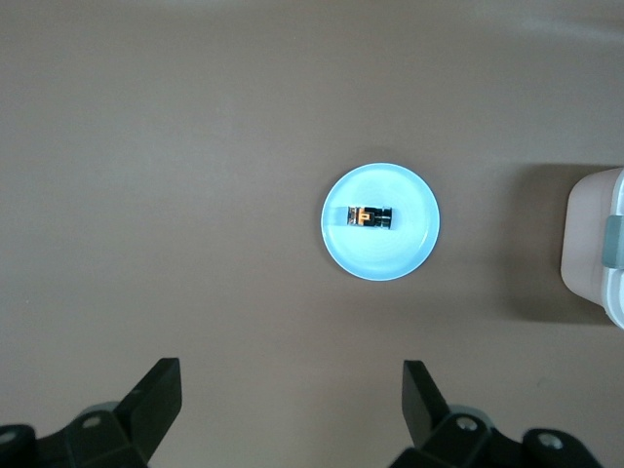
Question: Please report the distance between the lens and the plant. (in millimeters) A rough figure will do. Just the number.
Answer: not in the image

Question: Check whether the camera can see a blue plate.
Answer: yes

